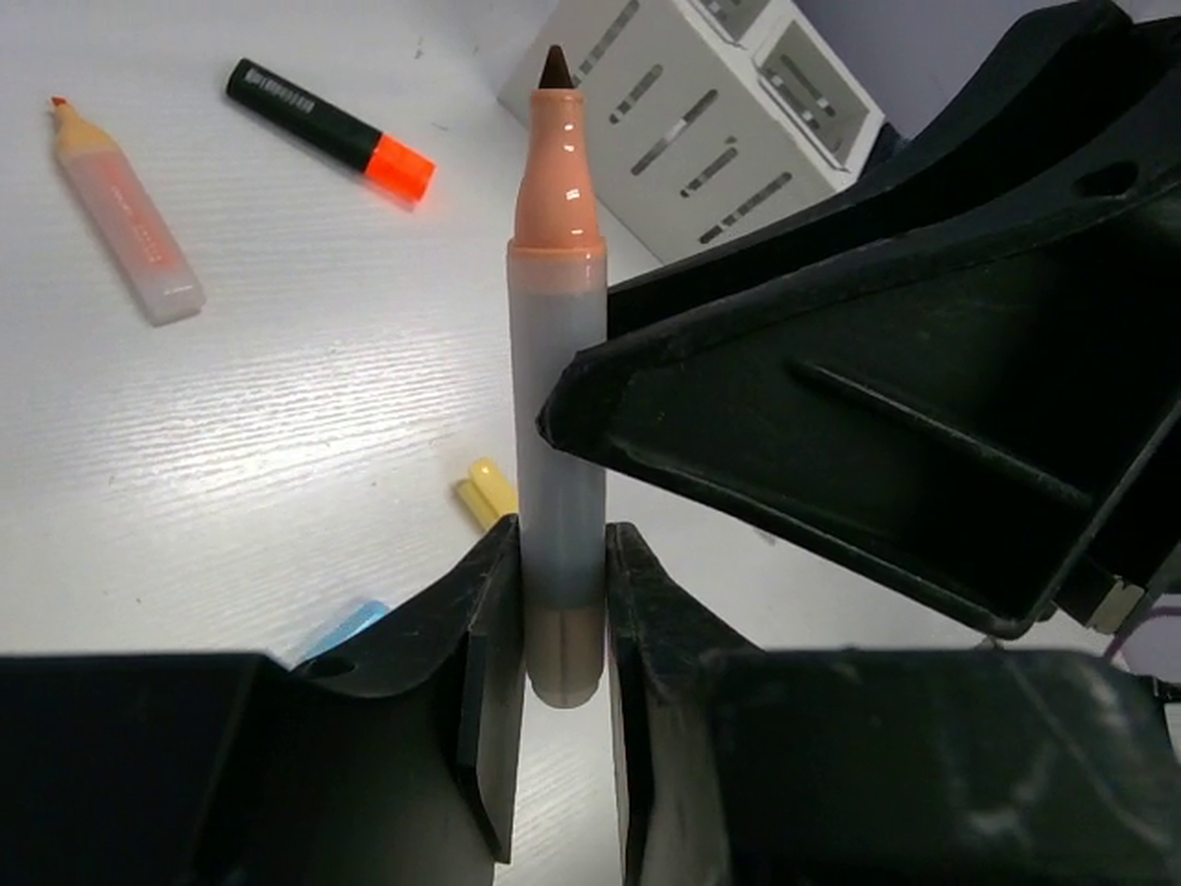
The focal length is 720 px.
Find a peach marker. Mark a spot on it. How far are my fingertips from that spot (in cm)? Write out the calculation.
Where the fingertips would meet: at (567, 532), depth ≈ 14.9 cm
Peach marker: at (100, 174), depth ≈ 29.9 cm
Ahead = object depth − fingertip depth = 29.9 − 14.9 = 15.0 cm
Right of the fingertips ≈ -20.2 cm
Down from the fingertips ≈ -13.3 cm
Straight-line distance = √(ahead² + right² + down²) = √(15.0² + (-20.2)² + (-13.3)²) = 28.5 cm
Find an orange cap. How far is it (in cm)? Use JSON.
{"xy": [395, 167], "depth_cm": 37.9}
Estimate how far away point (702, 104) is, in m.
0.399
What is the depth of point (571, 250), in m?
0.096
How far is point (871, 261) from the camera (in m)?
0.095
